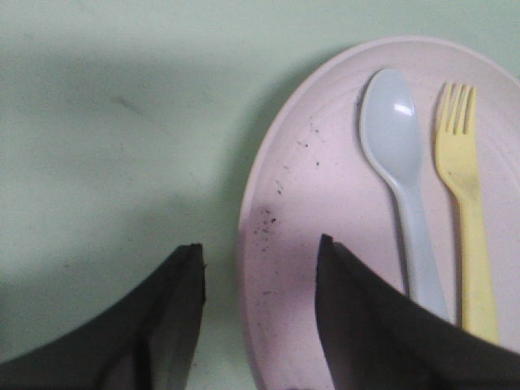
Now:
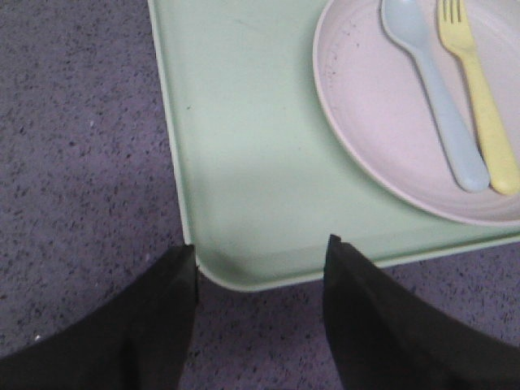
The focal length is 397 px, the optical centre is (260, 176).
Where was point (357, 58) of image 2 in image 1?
[313, 187]
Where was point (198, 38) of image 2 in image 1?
[30, 131]
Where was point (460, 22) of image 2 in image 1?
[465, 134]
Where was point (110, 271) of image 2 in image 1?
out of view
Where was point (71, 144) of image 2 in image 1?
out of view
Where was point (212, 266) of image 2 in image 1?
out of view
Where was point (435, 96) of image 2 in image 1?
[417, 267]
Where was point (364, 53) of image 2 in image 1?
[325, 179]
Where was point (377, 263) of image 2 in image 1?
out of view
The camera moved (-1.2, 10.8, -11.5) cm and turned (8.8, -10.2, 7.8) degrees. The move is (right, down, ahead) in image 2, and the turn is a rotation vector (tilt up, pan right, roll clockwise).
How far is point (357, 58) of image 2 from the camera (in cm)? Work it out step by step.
Same point in image 1: (313, 187)
Lens distortion: small
Corrected for the turn = (313, 187) rotated by (-8.8, 10.2, -7.8) degrees = (394, 238)
Disparity in y = 238 − 58 = 180 px
Pixels from centre = 238 − 176 = 62 px
Depth = (focal length × move down − pixels from centre × move ahead) ÷ disparity = (397 × 10.8 − 62 × (-11.5)) ÷ 180 = (4287.6 − (-713)) ÷ 180 = 5000.6 ÷ 180 = 27.8 cm
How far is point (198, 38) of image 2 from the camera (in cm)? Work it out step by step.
Same point in image 1: (30, 131)
Lens distortion: small
Corrected for the turn = (30, 131) rotated by (-8.8, 10.2, -7.8) degrees = (117, 218)
Disparity in y = 218 − 38 = 180 px
Pixels from centre = 218 − 176 = 42 px
Depth = (focal length × move down − pixels from centre × move ahead) ÷ disparity = (397 × 10.8 − 42 × (-11.5)) ÷ 180 = (4287.6 − (-483)) ÷ 180 = 4770.6 ÷ 180 = 26.5 cm
